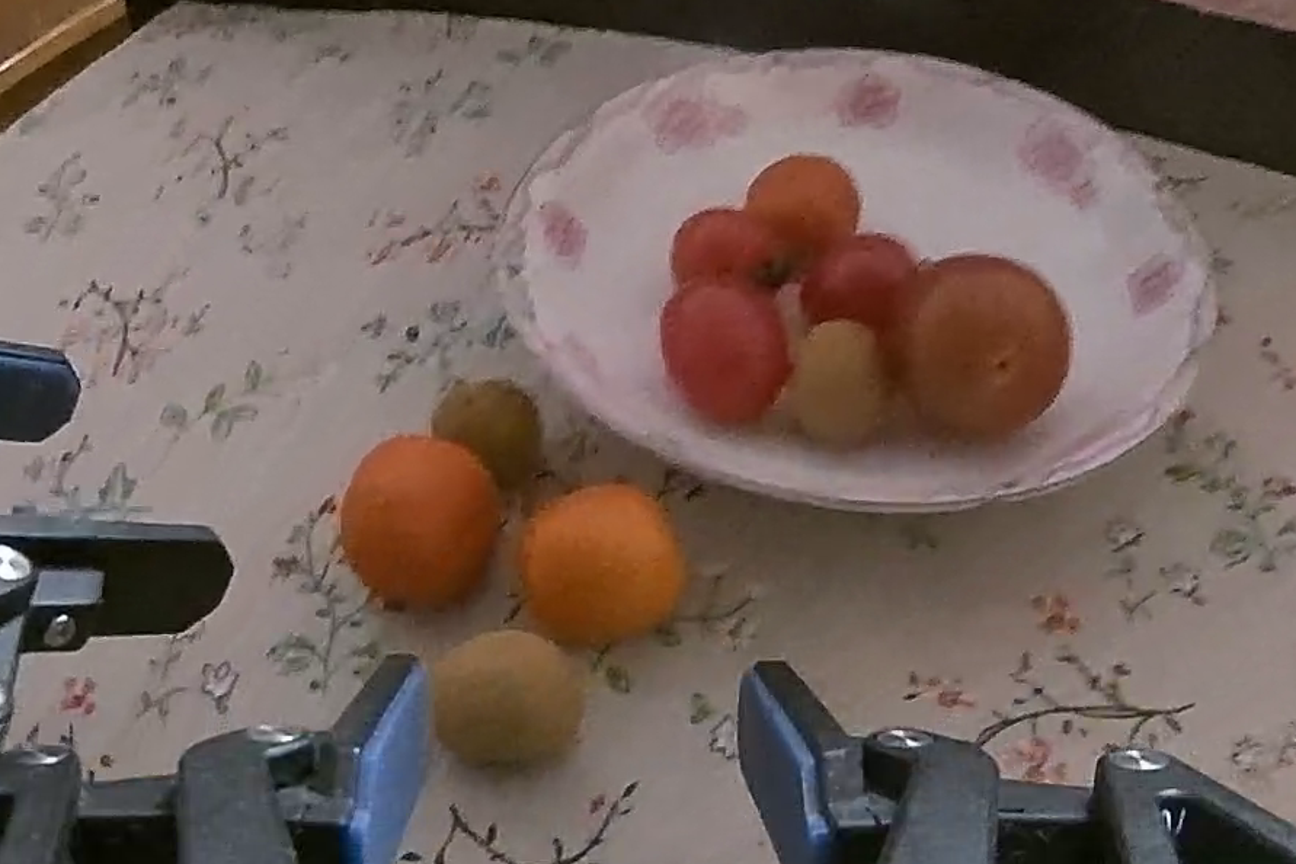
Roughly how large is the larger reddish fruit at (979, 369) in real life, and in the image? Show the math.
True size ≈ 4.1 cm
Edge pixels: (970, 444), (995, 258)
Size in pixels = √((995 - 970)² + (444 - 258)²) = 188 px
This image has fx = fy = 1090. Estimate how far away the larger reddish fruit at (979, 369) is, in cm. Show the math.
Distance = focal length × true size / size in pixels = 1090 × 4.1 / 188 = 23.8 cm
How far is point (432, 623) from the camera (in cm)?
23.3
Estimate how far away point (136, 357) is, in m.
0.301
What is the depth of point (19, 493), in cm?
26.7
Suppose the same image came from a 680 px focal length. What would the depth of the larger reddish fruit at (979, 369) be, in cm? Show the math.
Distance = focal length × true size / size in pixels = 680 × 4.1 / 188 = 14.8 cm
